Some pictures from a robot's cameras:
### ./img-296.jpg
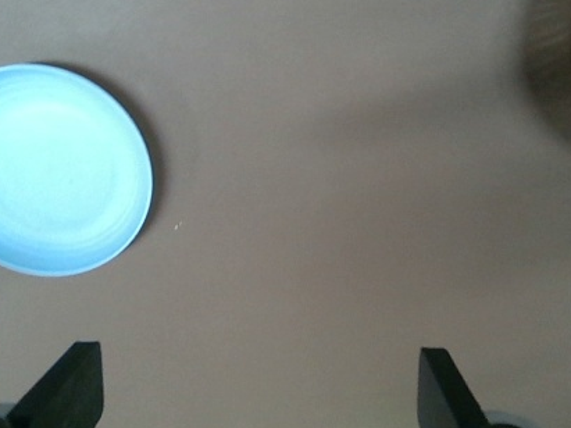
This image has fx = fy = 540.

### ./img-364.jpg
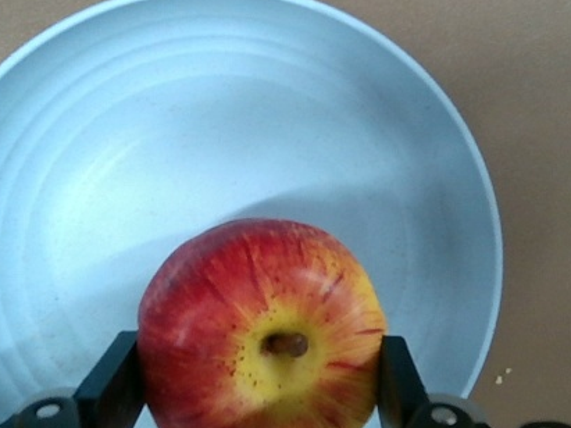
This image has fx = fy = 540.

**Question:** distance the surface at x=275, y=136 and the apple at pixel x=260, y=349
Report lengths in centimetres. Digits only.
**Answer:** 8.5

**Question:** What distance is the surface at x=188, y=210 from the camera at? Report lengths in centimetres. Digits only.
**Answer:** 19.9

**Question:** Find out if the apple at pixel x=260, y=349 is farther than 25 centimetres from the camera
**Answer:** No.

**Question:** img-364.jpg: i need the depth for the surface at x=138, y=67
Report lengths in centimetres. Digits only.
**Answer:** 18.1

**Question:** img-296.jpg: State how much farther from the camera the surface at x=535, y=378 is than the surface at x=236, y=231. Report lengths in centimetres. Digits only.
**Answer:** 8.2

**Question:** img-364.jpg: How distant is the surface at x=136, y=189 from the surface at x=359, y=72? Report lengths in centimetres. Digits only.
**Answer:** 9.0

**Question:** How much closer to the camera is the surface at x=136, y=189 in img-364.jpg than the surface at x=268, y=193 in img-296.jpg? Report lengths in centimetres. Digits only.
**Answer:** 32.8

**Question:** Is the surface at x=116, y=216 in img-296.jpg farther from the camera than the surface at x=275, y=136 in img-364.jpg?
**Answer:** Yes.

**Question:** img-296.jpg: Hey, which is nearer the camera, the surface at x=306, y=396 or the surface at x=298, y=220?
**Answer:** surface at x=298, y=220

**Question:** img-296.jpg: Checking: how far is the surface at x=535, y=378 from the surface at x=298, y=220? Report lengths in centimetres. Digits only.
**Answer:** 33.8

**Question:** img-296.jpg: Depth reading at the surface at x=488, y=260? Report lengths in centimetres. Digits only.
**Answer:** 56.0

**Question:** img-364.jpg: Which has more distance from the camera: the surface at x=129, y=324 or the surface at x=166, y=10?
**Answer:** surface at x=129, y=324

